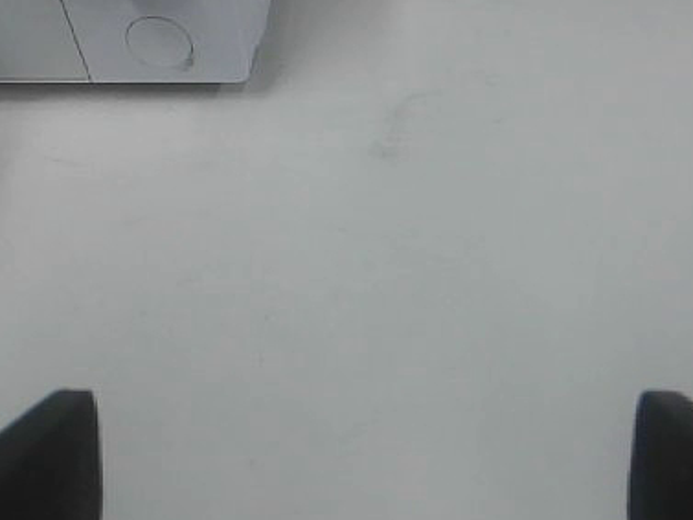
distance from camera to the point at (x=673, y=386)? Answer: The point at (x=673, y=386) sits about 39.6 cm away.
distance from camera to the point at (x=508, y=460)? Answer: The point at (x=508, y=460) sits about 38.0 cm away.
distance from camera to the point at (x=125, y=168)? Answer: The point at (x=125, y=168) sits about 50.9 cm away.
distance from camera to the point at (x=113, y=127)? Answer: The point at (x=113, y=127) sits about 53.1 cm away.
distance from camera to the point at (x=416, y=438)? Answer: The point at (x=416, y=438) sits about 39.0 cm away.
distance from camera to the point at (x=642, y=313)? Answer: The point at (x=642, y=313) sits about 42.2 cm away.
